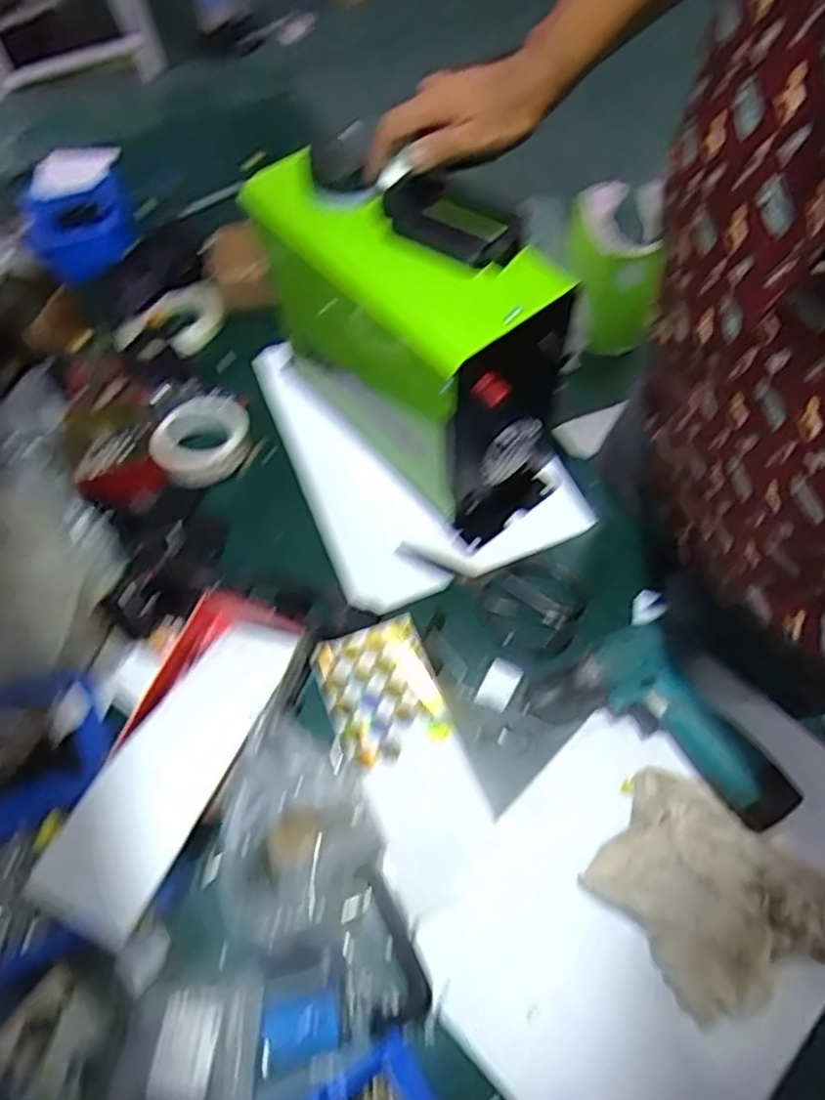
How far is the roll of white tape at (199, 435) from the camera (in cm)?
80.0
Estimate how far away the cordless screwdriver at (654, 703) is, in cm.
61.3
